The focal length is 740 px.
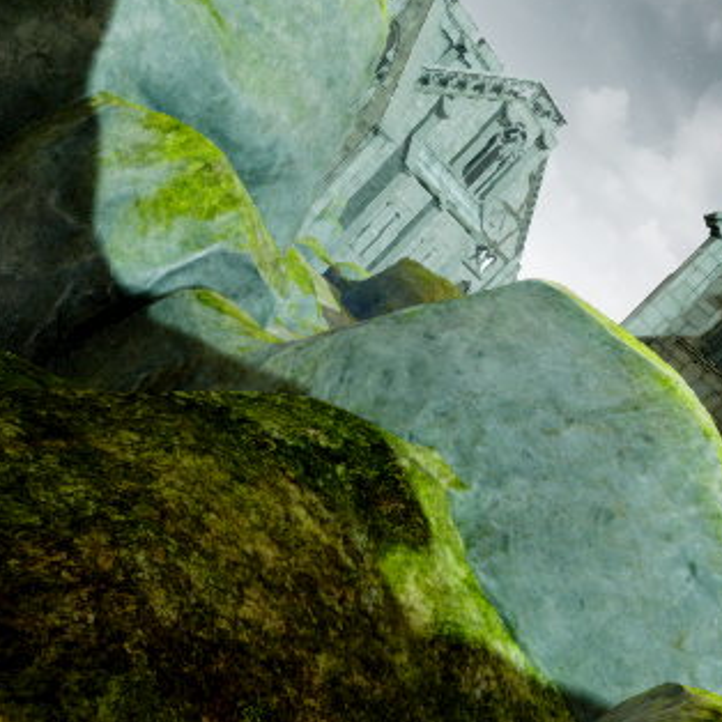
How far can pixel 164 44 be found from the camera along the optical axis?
358 cm

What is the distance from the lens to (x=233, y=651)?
112 cm

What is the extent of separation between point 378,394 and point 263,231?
56.2 inches

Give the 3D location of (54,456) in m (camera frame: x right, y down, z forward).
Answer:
(-0.48, 0.15, 1.21)

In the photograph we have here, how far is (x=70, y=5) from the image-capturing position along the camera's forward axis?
131 inches

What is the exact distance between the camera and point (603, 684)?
193 cm

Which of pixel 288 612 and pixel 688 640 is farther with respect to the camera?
pixel 688 640

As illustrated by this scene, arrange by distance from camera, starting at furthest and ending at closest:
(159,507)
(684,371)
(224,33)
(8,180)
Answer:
(684,371) → (224,33) → (8,180) → (159,507)

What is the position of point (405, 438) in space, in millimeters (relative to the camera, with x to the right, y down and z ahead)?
(155, 253, 2398)

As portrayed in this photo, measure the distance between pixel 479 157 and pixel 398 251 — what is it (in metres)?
8.61

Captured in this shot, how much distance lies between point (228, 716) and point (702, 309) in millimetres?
14118

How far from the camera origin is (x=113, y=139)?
325 centimetres

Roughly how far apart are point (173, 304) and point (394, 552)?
178cm

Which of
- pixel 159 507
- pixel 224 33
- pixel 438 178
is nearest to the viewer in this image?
pixel 159 507

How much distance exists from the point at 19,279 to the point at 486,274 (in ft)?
158

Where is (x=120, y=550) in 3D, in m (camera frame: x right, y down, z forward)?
(-0.34, 0.28, 1.10)

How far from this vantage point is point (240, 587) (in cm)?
125

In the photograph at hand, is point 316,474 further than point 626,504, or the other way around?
point 626,504

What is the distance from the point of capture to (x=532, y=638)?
6.53 ft

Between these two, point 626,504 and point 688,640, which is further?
point 626,504

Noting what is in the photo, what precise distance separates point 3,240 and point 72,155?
1.47 feet

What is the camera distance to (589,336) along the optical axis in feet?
7.98

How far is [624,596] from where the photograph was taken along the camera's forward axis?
2.00 meters
